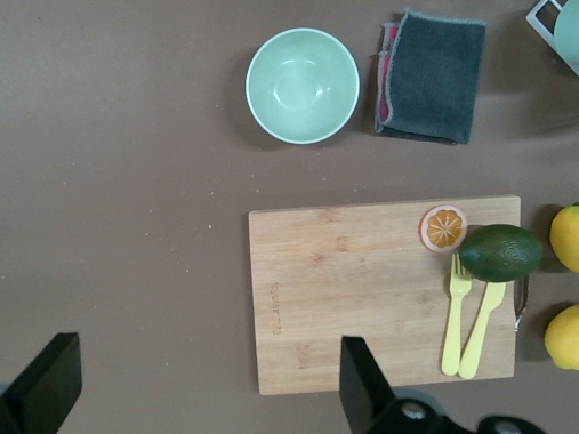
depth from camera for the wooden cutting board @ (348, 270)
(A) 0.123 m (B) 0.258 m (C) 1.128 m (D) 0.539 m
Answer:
(D)
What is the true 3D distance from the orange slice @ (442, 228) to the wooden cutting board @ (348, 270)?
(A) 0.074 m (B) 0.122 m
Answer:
(B)
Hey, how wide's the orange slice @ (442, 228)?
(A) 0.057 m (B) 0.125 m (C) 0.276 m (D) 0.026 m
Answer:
(A)
